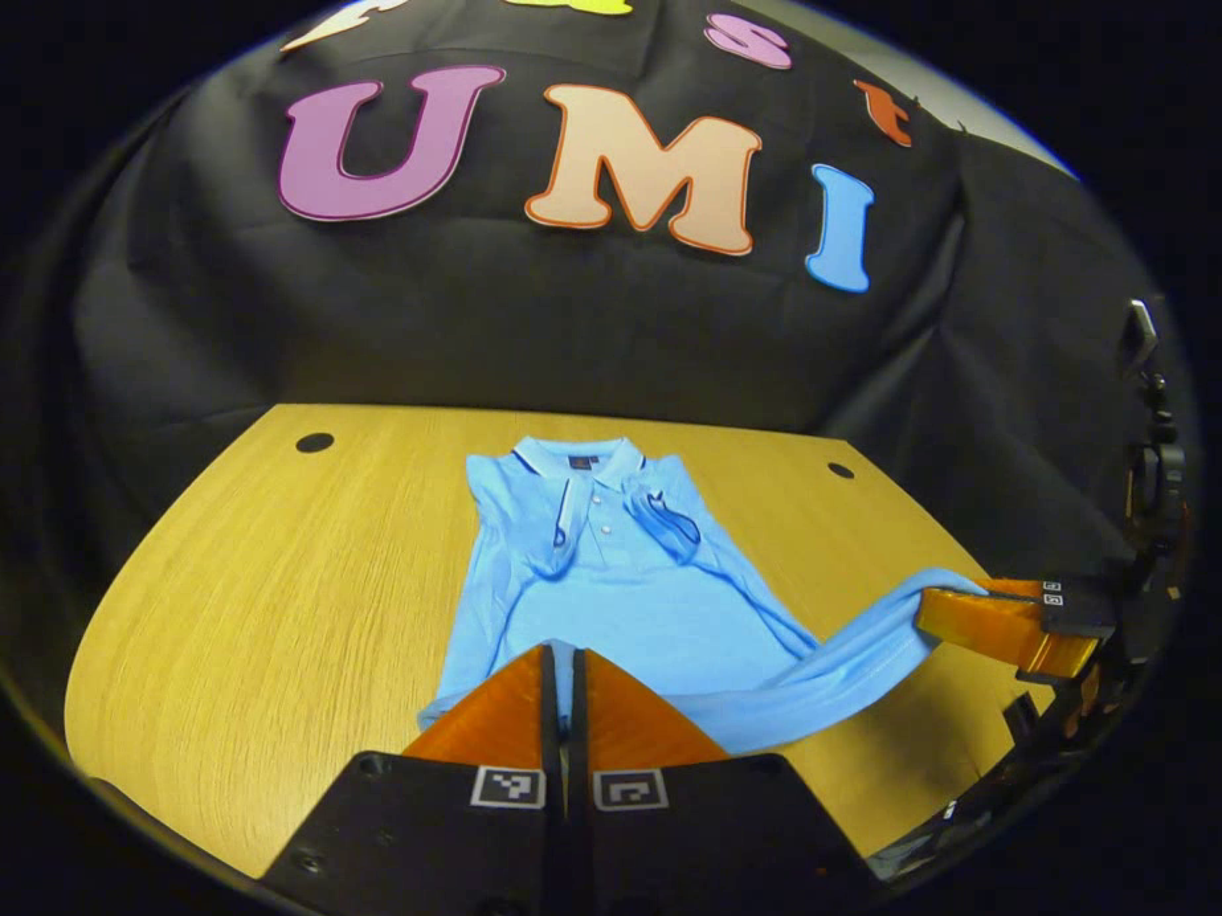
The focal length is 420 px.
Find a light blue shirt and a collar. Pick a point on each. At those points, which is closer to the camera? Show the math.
Light blue shirt: pixel (609, 571), depth ≈ 35.3 cm
Collar: pixel (546, 454), depth ≈ 51.0 cm
Comparison: 35.3 < 51.0
Closer: light blue shirt
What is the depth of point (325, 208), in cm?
35.6
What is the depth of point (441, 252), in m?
0.445
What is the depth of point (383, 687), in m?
0.233
